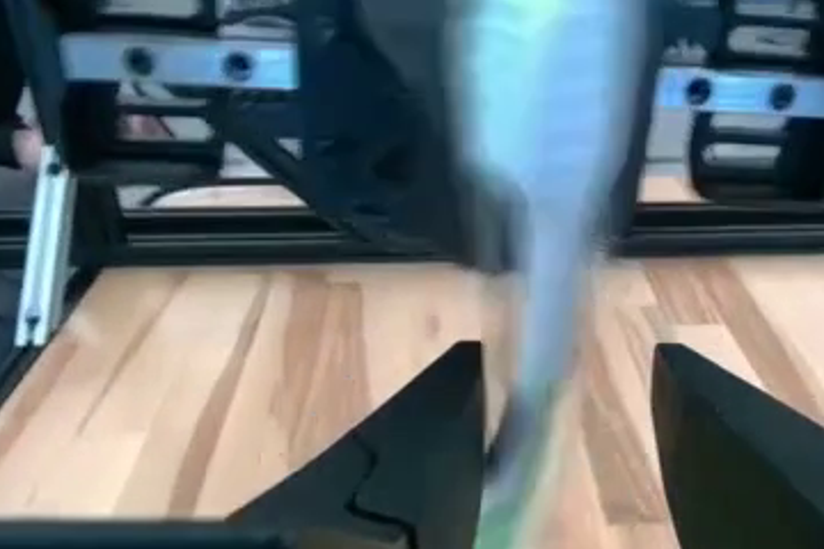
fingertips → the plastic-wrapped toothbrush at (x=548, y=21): 5.0cm
